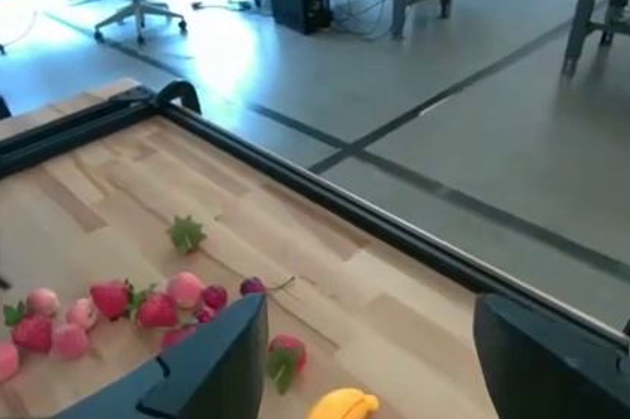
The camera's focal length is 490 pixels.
In the pointing direction, the distance still to close between the jaws and the banana near 337,413 is 18 cm.
The distance from the fingertips to the pink fruit near 0,353 is 42 cm.
To line the gripper up with the banana near 337,413, it needs to move 1 cm to the left.
